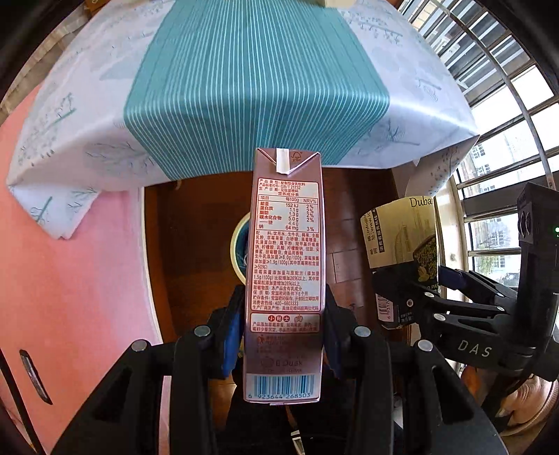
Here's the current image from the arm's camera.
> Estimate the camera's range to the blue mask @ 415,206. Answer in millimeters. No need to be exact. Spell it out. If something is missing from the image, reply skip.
skip
> Point to the tall pink milk carton. If something is missing from the image, reply skip.
283,252
